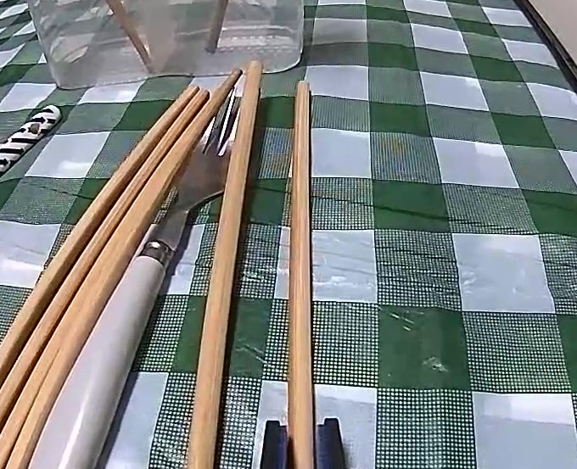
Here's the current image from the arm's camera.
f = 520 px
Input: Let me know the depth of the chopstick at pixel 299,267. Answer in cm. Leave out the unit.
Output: 16.1
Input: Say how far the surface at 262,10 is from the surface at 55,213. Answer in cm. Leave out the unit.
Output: 13.6
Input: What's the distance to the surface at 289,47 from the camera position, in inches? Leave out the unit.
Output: 10.0
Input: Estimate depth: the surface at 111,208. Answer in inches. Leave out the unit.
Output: 7.3
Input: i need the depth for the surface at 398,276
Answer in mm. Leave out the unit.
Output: 160
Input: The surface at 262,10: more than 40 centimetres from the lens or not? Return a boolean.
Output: false
